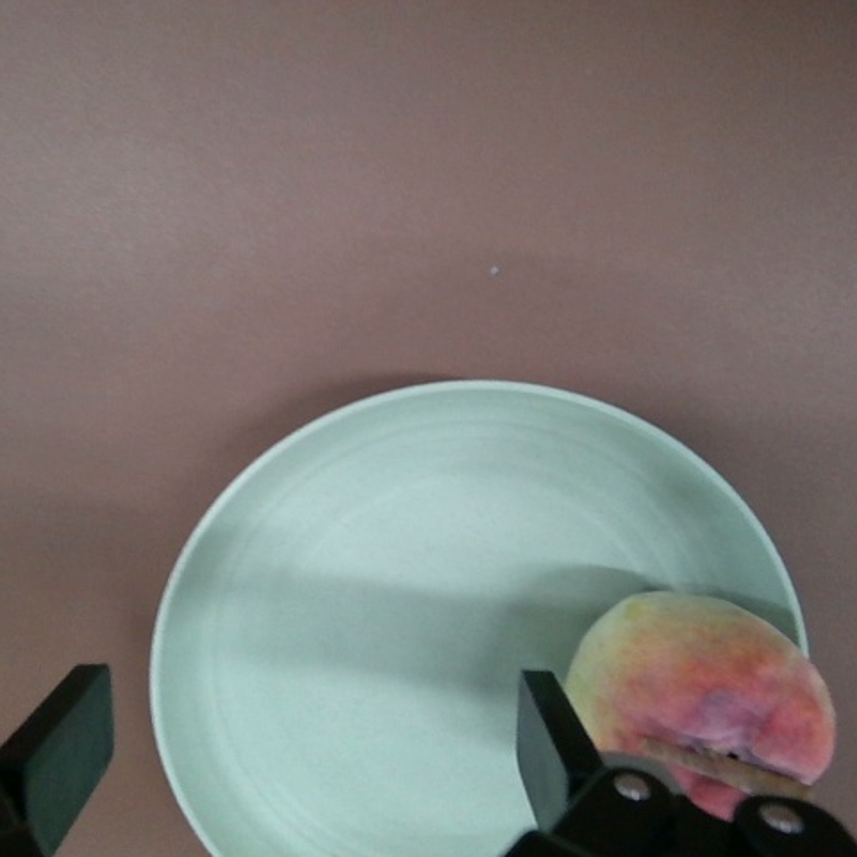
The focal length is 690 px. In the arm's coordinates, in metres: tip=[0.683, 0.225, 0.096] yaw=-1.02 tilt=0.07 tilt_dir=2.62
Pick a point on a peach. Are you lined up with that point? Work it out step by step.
Peach: at (704, 695)
Where the gripper would land: (349, 557)
Error right in the picture ≈ 0.105 m
Error up in the picture ≈ -0.021 m
Picture right, in the arm's axes = (cos(yaw), sin(yaw)) = (cos(-1.02), sin(-1.02)) = (0.523, -0.852)
Picture up, in the arm's axes = (-sin(yaw), cos(yaw)) = (0.852, 0.523)
Move = error right · picture right + error up · picture up = 0.105 · (0.523, -0.852) + (-0.021) · (0.852, 0.523) = (0.037, -0.100) m
Target = tip + move = (0.683, 0.225) + (0.037, -0.100) = (0.720, 0.125) m
Distance to move = √(0.037² + (-0.100)²) = 0.107 m
Lined up (within 0.02 m)? 0.107 ≥ 0.02, so no
